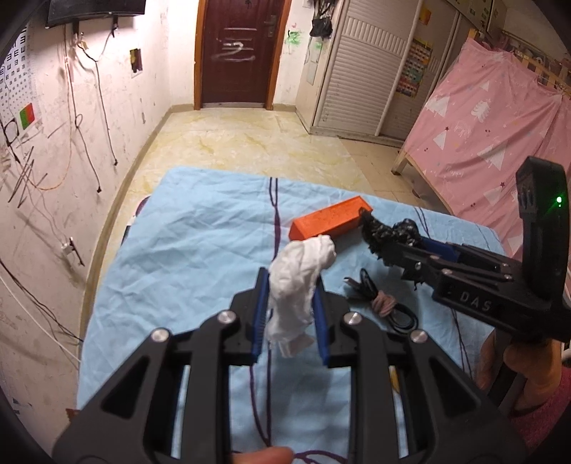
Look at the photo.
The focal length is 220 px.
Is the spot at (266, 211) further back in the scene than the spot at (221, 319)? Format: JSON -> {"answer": true}
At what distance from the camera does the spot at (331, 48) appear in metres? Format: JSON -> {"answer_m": 1.35}
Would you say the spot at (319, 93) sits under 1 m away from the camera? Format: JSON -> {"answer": false}
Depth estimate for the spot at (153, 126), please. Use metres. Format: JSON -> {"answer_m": 1.58}
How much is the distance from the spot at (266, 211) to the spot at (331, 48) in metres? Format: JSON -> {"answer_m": 1.87}
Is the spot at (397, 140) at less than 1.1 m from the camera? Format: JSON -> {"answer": false}
